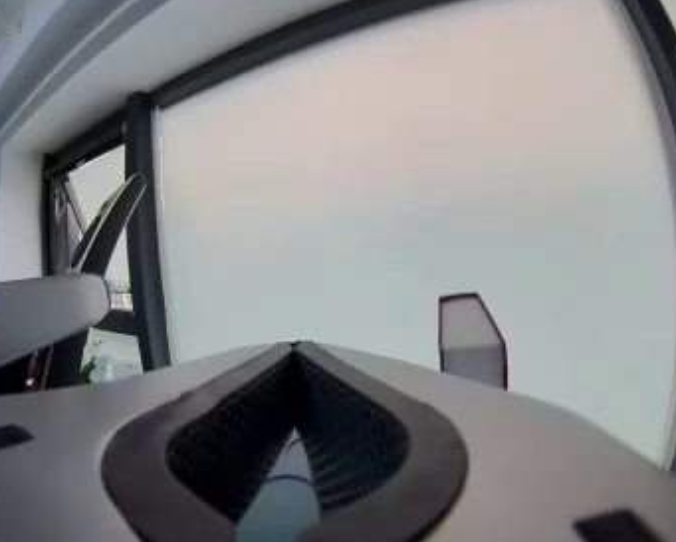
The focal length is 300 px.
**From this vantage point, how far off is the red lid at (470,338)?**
242 millimetres.

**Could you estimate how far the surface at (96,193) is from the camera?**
1177 millimetres.

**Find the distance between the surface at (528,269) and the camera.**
670 millimetres.

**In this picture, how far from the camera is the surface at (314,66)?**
741 millimetres.

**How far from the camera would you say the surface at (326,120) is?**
757 millimetres.

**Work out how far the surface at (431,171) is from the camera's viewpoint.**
700 millimetres.

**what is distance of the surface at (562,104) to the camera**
581 millimetres.

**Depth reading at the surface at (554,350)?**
677 millimetres.

